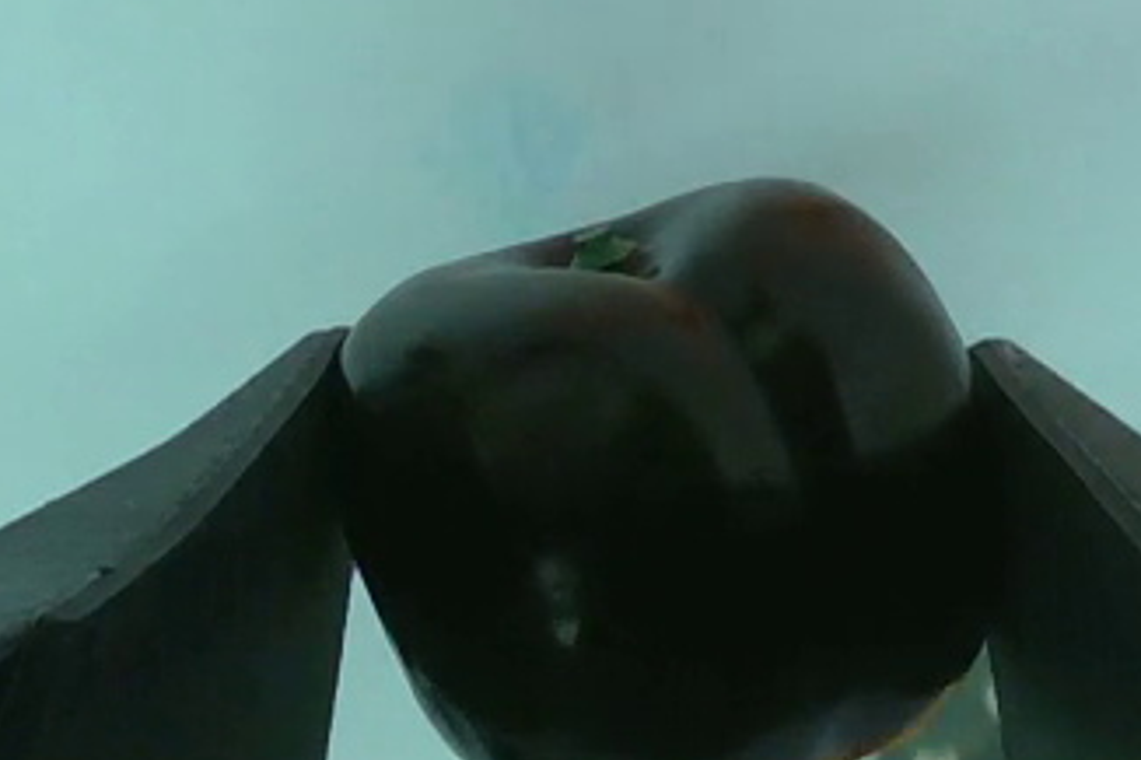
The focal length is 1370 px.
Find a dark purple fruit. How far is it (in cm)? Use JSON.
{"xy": [666, 548], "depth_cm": 11.0}
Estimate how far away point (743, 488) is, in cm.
11.2
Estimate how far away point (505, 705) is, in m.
0.11
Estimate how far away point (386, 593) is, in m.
0.12
